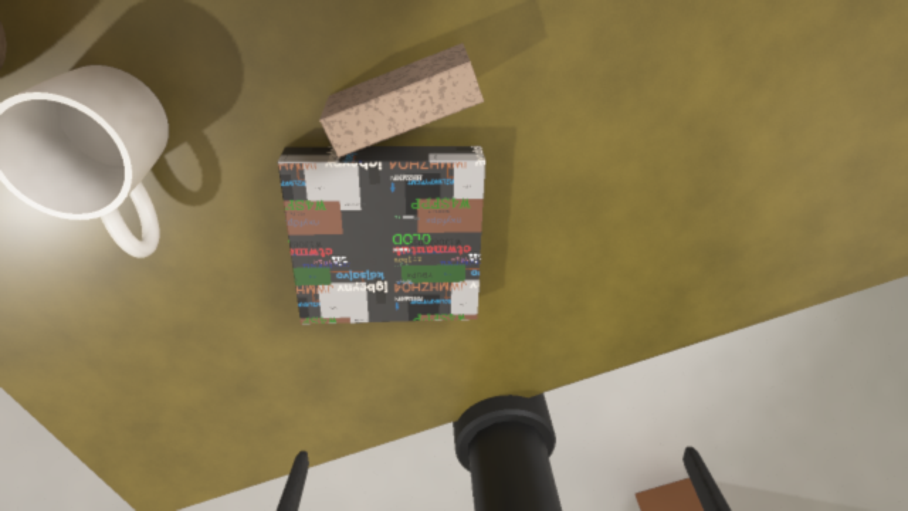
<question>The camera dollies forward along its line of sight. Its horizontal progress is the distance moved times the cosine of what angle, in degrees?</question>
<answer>59</answer>
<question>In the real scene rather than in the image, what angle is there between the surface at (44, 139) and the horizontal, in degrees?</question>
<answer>87</answer>
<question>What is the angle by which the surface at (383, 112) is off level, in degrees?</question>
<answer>0</answer>
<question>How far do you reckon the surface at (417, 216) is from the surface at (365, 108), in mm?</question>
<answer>86</answer>
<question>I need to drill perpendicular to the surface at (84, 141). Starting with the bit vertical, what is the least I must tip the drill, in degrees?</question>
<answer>1</answer>
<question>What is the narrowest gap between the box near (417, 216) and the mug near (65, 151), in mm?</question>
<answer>70</answer>
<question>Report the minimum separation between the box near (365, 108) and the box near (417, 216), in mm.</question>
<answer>11</answer>
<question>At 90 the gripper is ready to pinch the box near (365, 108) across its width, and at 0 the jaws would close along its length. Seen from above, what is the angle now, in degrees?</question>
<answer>20</answer>
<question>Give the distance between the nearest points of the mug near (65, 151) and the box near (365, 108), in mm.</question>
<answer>100</answer>
